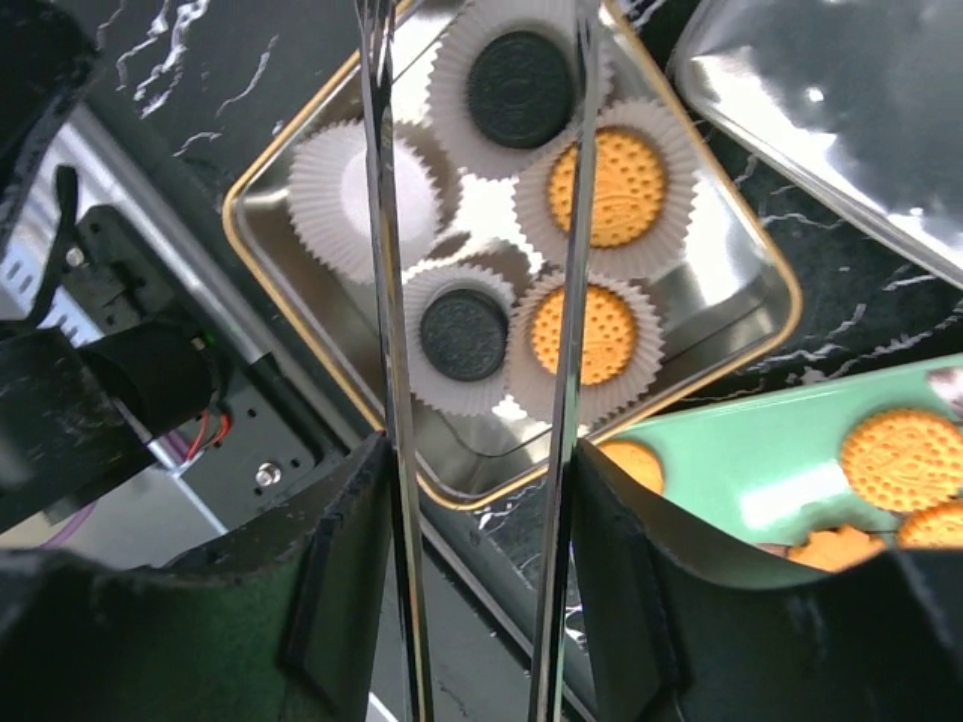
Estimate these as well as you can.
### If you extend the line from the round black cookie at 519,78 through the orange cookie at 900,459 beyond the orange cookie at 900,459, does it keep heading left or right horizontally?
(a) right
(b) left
a

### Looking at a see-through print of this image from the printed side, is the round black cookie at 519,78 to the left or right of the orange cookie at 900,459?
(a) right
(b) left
b

